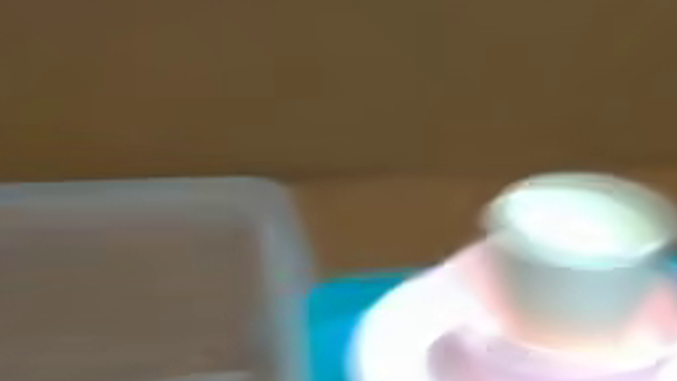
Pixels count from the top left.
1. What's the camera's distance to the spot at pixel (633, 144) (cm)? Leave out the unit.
66.2
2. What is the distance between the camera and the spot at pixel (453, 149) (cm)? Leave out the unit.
64.4
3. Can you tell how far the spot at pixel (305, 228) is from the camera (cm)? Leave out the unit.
58.2
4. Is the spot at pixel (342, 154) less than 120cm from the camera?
Yes.
